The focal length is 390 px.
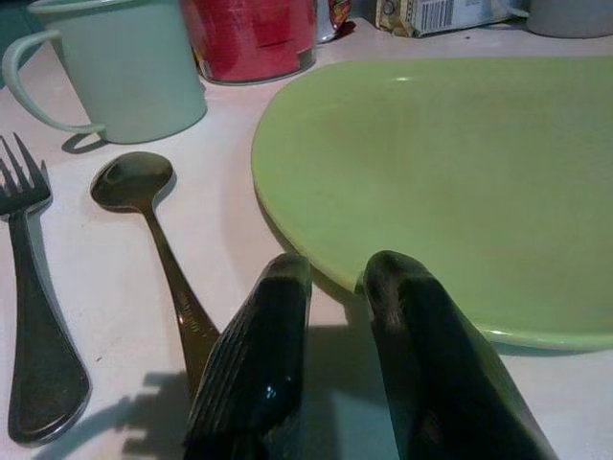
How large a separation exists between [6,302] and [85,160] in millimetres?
125

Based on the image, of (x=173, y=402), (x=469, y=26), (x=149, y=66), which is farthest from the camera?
(x=469, y=26)

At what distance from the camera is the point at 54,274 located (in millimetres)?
160

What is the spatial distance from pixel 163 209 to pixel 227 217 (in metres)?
0.036

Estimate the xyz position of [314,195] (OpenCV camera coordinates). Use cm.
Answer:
(0.2, -1.5, 17.1)

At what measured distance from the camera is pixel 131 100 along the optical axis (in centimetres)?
24.2

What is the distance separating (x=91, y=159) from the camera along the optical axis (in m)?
0.247

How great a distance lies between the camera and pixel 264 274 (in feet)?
0.300

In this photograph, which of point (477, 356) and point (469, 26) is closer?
point (477, 356)

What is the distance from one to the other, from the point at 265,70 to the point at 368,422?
0.294m

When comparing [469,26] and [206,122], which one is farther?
[469,26]

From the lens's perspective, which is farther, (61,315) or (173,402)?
(61,315)

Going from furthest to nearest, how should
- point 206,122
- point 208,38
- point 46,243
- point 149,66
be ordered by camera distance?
point 208,38
point 206,122
point 149,66
point 46,243

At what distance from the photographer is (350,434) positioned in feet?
0.327

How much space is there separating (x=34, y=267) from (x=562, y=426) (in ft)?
0.621

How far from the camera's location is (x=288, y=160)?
19.3 cm

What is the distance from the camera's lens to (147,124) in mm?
253

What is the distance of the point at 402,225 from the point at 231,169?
101 millimetres

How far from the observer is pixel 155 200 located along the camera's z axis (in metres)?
0.197

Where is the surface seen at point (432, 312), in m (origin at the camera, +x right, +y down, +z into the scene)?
(0.023, 0.015, 0.071)

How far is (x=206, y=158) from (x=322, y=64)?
0.181m

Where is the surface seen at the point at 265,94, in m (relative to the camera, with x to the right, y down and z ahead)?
(-0.035, -0.108, 0.308)

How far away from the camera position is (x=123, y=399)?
0.374 feet
